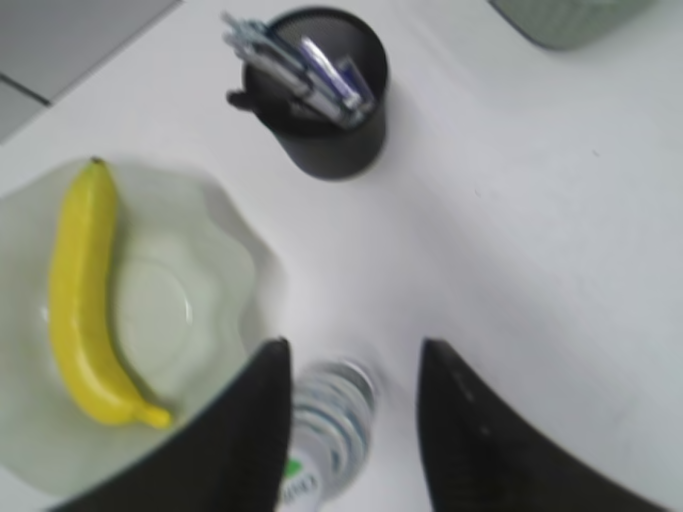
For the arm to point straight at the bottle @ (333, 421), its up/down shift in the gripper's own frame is 3.4 in down.
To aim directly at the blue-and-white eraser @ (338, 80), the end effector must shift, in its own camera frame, up.
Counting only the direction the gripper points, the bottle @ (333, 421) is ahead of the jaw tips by 3.6 in.
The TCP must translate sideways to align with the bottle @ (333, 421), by 0.3 in left.
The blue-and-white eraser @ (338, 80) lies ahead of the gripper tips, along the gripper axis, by 9.0 in.
